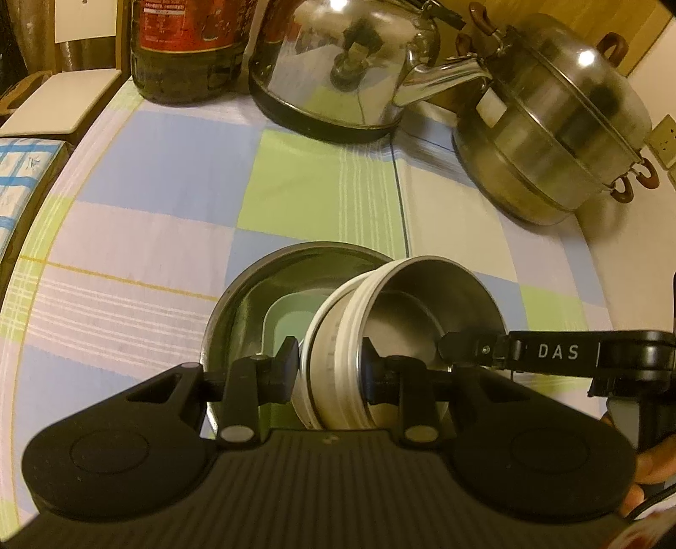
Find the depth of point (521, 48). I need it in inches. 10.5 in
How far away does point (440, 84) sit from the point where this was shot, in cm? 27.8 cm
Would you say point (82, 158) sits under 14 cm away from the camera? no
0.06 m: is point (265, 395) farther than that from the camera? yes
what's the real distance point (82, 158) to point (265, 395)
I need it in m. 0.341 m
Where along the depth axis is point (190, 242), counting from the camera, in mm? 257 mm
